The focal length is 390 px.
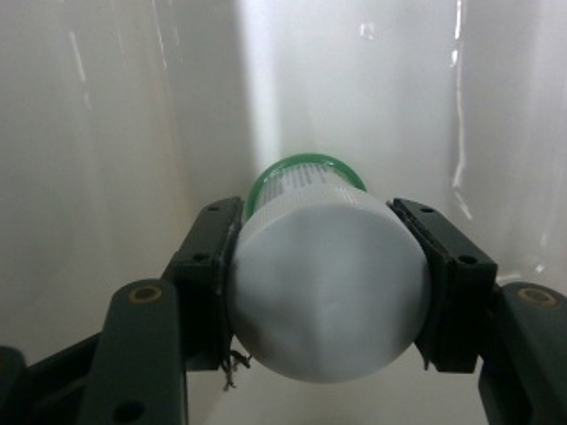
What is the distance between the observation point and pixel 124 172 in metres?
0.15

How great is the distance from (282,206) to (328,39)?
81mm

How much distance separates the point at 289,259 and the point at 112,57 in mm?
108

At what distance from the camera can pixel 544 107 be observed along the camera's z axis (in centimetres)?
14.1

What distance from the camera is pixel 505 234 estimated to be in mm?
159

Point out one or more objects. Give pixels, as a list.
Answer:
- green-edged label [305, 169]

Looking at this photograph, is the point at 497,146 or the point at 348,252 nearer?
the point at 348,252

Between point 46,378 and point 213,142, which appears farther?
point 213,142

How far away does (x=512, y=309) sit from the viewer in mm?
68

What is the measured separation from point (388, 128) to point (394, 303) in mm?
84

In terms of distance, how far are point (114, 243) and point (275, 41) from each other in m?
0.11

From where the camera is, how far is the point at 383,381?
189 mm

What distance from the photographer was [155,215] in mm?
160

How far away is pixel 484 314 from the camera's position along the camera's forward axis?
0.08 metres

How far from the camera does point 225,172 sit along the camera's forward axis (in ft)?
0.50

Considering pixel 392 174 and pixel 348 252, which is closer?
pixel 348 252

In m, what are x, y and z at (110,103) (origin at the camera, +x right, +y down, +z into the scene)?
(-0.065, -0.041, 0.143)

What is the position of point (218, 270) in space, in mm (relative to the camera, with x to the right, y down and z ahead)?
(-13, 12, 77)
